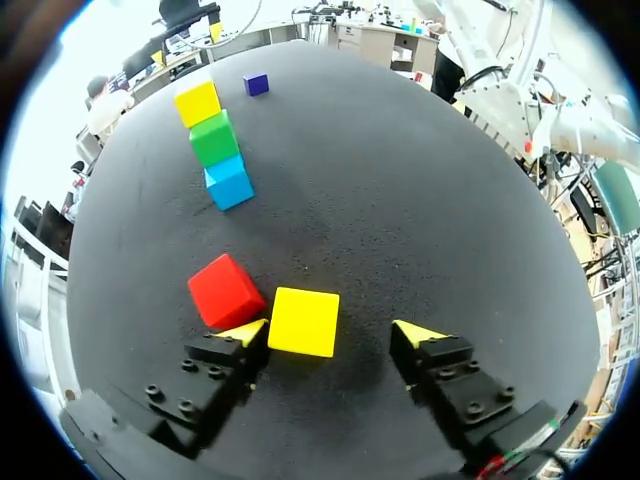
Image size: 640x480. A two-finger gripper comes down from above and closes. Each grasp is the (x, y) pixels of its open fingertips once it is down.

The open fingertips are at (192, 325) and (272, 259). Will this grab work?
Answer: Yes

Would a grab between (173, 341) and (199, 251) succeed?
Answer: No

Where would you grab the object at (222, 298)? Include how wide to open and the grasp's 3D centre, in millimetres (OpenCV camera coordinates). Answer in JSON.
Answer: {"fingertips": [[201, 321], [267, 273]], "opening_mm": 56, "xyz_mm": [-61, 34, 119]}

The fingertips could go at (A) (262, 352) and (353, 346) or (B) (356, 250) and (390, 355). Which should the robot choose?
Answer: A

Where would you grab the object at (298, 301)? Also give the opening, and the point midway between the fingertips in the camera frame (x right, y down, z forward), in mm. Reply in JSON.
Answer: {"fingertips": [[264, 319], [354, 327]], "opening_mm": 53, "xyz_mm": [-12, 46, 114]}

